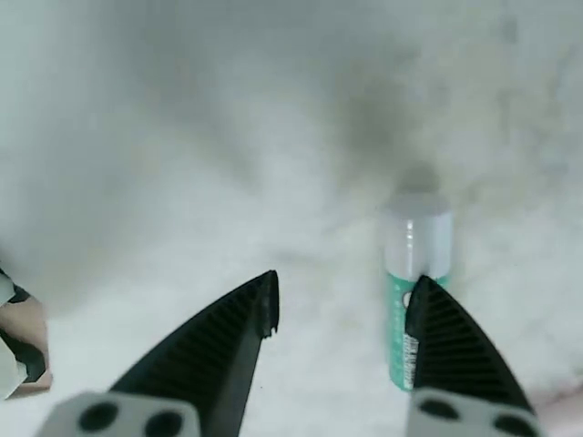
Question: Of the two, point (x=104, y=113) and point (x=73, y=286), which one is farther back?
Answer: Point (x=73, y=286).

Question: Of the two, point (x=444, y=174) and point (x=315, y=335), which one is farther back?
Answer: Point (x=315, y=335).

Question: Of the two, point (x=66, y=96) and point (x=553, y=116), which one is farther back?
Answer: Point (x=66, y=96).

